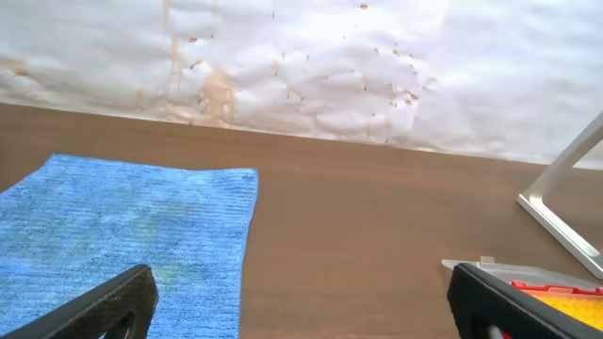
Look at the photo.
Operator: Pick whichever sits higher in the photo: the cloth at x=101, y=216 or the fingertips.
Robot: In the photo, the cloth at x=101, y=216 appears higher than the fingertips.
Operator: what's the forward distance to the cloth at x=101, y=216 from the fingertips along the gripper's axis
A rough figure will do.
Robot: Approx. 20 centimeters.
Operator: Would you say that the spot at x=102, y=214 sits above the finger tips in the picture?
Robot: Yes.
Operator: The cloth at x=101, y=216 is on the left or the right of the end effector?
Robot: That's left.
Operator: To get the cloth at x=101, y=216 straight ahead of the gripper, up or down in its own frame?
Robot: Move the gripper down.
